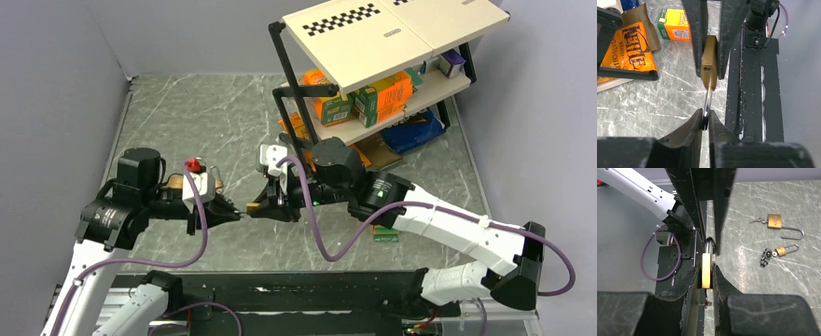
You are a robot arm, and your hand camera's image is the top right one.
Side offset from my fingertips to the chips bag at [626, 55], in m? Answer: left 0.232 metres
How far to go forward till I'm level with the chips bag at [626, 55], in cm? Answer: 26.5 centimetres
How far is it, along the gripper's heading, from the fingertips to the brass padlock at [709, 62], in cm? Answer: 0.9 centimetres
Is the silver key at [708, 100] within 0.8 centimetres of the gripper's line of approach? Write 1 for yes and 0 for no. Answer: 0
